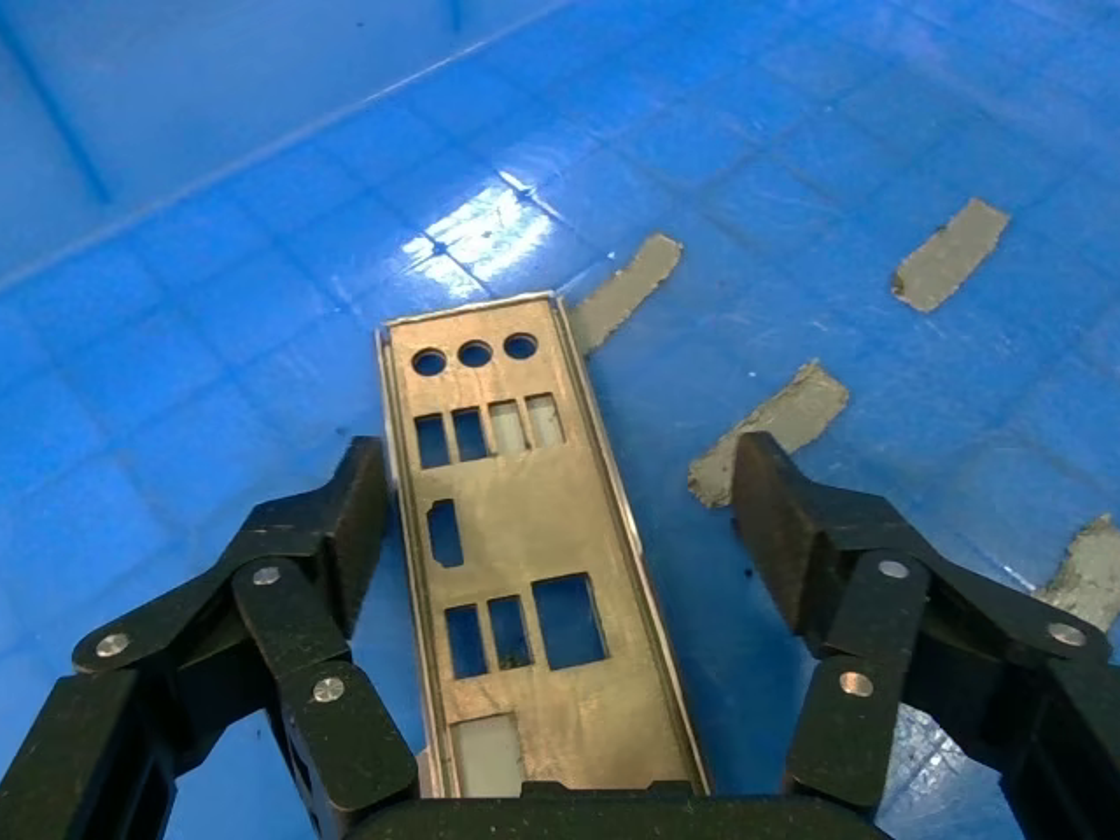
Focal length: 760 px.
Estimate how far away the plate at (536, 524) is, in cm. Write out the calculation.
Actual size ≈ 4.7 cm
Opposite edges: (409, 564), (638, 540)
Size in pixels = √((638 - 409)² + (564 - 540)²) = 230 px
Distance = focal length × actual size / size in pixels = 760 × 4.7 / 230 = 15.5 cm
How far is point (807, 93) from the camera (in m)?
0.221
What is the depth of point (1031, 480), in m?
0.156
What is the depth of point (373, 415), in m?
0.176
